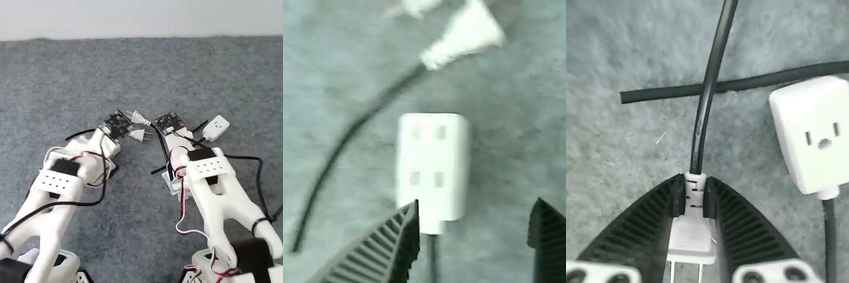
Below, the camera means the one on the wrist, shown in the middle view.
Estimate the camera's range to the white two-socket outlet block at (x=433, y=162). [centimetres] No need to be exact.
15 centimetres

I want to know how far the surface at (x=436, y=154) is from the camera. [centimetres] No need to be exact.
15 centimetres

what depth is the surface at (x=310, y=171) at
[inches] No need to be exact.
8 inches

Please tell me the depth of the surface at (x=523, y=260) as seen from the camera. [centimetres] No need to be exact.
15 centimetres

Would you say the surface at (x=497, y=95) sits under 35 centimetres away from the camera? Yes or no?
yes

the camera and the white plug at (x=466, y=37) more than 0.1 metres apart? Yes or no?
yes

